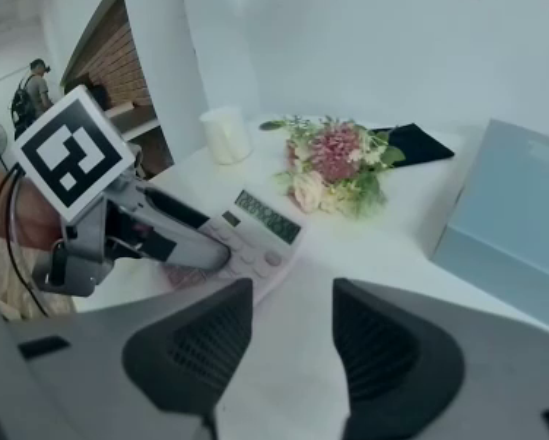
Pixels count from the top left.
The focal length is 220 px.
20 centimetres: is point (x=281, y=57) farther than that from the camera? yes
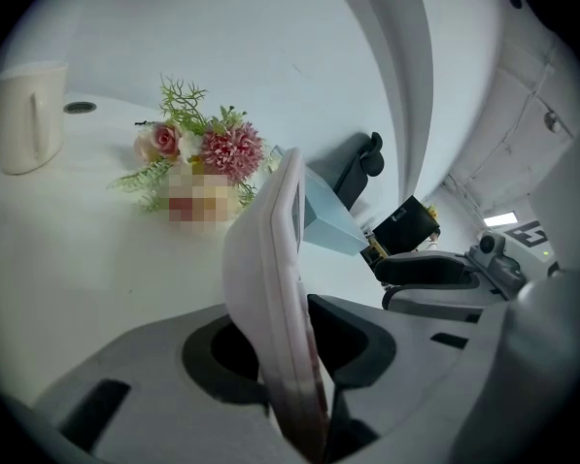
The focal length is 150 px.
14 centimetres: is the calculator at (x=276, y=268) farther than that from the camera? no
